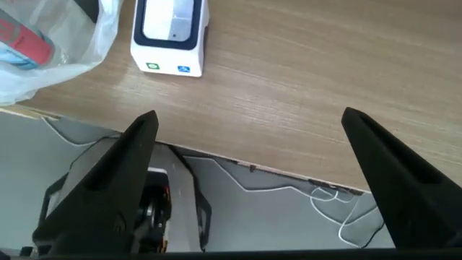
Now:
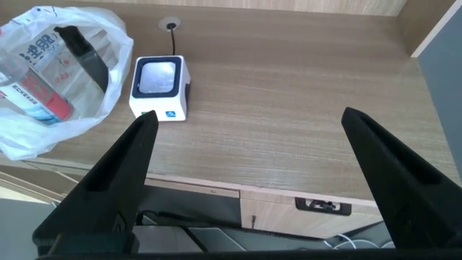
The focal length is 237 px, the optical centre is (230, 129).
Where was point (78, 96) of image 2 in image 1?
[56, 24]
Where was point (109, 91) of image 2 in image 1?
[101, 26]
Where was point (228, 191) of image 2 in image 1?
hidden
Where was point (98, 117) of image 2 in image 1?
[89, 63]
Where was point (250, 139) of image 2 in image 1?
[276, 111]
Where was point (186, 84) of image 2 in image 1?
[205, 29]
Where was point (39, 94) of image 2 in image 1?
[2, 33]
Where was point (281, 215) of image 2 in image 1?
hidden
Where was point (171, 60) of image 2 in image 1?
out of view
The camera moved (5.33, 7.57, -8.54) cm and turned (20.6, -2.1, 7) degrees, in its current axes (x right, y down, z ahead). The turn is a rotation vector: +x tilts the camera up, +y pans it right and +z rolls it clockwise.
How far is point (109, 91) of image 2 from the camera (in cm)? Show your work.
Same point in image 1: (101, 26)
Lens distortion: small
Without the rotation = (101, 26) rotated by (-20.6, 2.1, -7) degrees = (115, 132)
Disparity in y = 132 - 91 = 41 px
Pixels from centre = 132 - 129 = 3 px
Depth = (focal length × move down - pixels from centre × move ahead) / disparity = (237 × 7.57 - 3 × (-8.54)) / 41 = (1794.09 - (-25.62)) / 41 = 1819.71 / 41 = 44.4 cm
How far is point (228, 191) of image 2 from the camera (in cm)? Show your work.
Same point in image 1: hidden, so can't triangulate
Depth ≈ 48.8 cm
